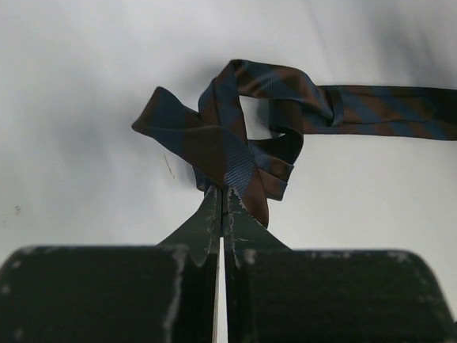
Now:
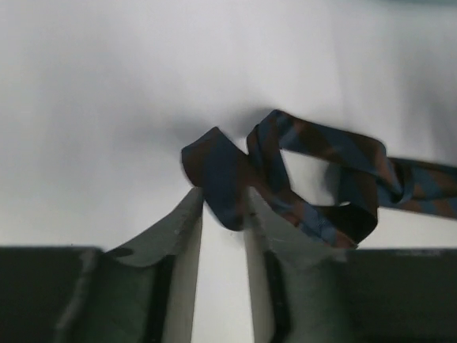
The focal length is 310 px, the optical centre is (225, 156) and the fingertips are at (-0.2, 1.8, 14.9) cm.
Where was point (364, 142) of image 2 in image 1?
[286, 72]
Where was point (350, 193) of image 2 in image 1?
[279, 121]
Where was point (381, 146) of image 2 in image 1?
[303, 74]
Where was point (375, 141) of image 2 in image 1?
[296, 70]
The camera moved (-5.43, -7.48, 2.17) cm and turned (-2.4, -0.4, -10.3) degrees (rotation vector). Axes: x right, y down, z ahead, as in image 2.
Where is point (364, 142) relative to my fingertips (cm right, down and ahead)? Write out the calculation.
In image 1: (286, 72)
Lens distortion: small
Corrected for the turn = (286, 72) rotated by (2.4, 0.4, 10.3) degrees = (304, 71)
Disparity in y = 71 - 142 = -71 px
Pixels from centre = 71 - 156 = -85 px
Depth = (focal length * move down - pixels from centre * move ahead) / disparity = (310 * (-7.48) - (-85) * 2.17) / (-71) = (-2318.8 - (-184.45)) / (-71) = -2134.35 / (-71) = 30.1 cm
Right of the camera = (x - centre x) * depth / focal length = (364 - 225) * 30.1 / 310 = 13.5 cm
Down from the camera = (y - centre y) * depth / focal length = (142 - 156) * 30.1 / 310 = -1.4 cm
From the fingertips = (right, down, depth) - fingertips = (13.5, -1.4, 30.1) - (-0.2, 1.8, 14.9) = (13.7, -3.2, 15.2) cm
Between the fingers? no
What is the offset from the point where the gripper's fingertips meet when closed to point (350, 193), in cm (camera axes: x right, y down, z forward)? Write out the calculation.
In image 1: (279, 121)
Lens distortion: small
Corrected for the turn = (279, 121) rotated by (2.4, 0.4, 10.3) degrees = (288, 118)
Disparity in y = 118 - 193 = -75 px
Pixels from centre = 118 - 156 = -38 px
Depth = (focal length * move down - pixels from centre * move ahead) / disparity = (310 * (-7.48) - (-38) * 2.17) / (-75) = (-2318.8 - (-82.46)) / (-75) = -2236.34 / (-75) = 29.8 cm
Right of the camera = (x - centre x) * depth / focal length = (350 - 225) * 29.8 / 310 = 12.0 cm
Down from the camera = (y - centre y) * depth / focal length = (193 - 156) * 29.8 / 310 = 3.6 cm
From the fingertips = (right, down, depth) - fingertips = (12.0, 3.6, 29.8) - (-0.2, 1.8, 14.9) = (12.2, 1.8, 14.9) cm
Between the fingers? no
